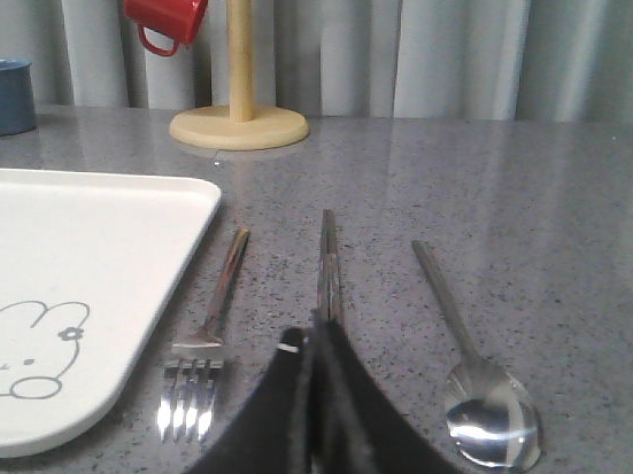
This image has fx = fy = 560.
**Question:** I need the actual distance from pixel x=510, y=461 to pixel x=399, y=359, not the on-screen one.
**Answer:** 66 millimeters.

**Question:** Depth of pixel x=441, y=292 from the viewer?
**Answer:** 310 millimeters.

**Question:** Pixel x=510, y=461 closer than 270 millimeters to the lens?
**Answer:** Yes.

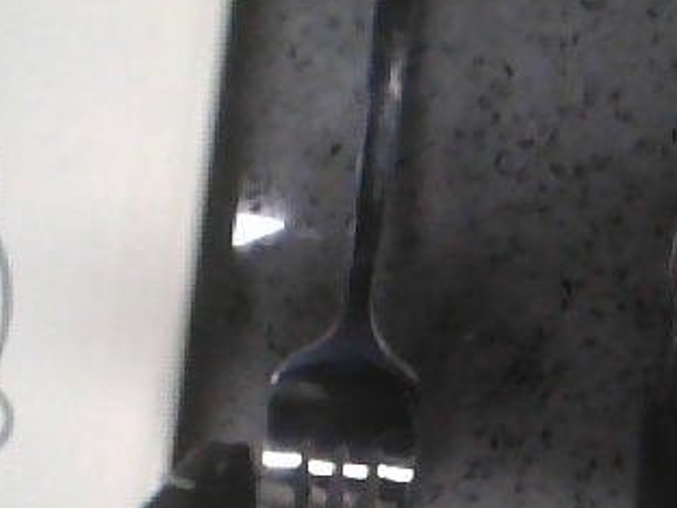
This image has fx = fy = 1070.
**Question:** I need the actual distance from pixel x=87, y=244 to pixel x=346, y=122, not the on-screen one.
**Answer:** 46 millimeters.

**Question:** Depth of pixel x=346, y=122 from the viewer?
**Answer:** 171 millimeters.

**Question:** Pixel x=87, y=244 closer than 100 millimeters to the lens?
**Answer:** No.

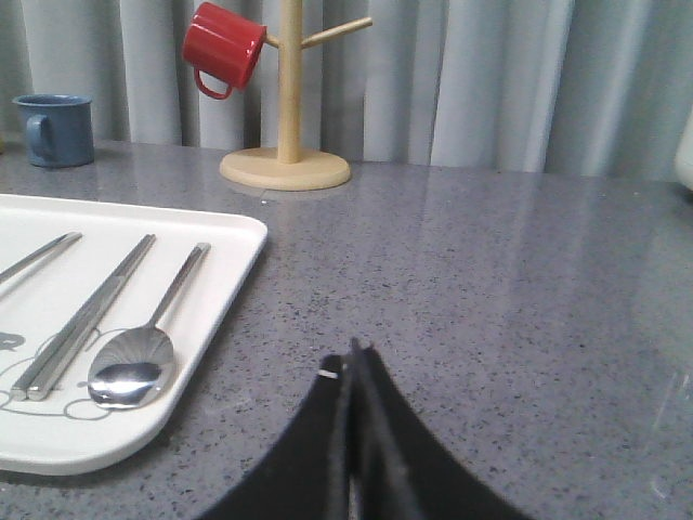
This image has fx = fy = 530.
**Question:** I need the actual distance from pixel x=364, y=135 to pixel x=103, y=485, not the on-screen one.
**Answer:** 554 millimeters.

**Question:** Depth of pixel x=484, y=239 from the viewer?
**Answer:** 457 millimeters.

**Question:** Pixel x=364, y=135 closer than 400 millimeters to the lens?
**Answer:** No.

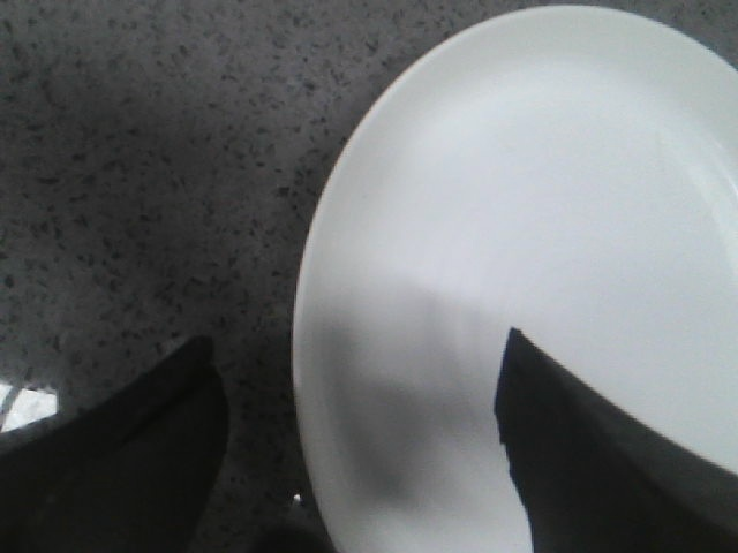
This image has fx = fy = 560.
**Question:** I need the actual distance from pixel x=520, y=88 to pixel x=600, y=239, not the on-screen one.
**Answer:** 53 millimeters.

**Question:** Depth of pixel x=721, y=479 from the viewer?
**Answer:** 69 millimeters.

**Question:** Pixel x=24, y=439 closer than 53 millimeters to the lens?
**Answer:** No.

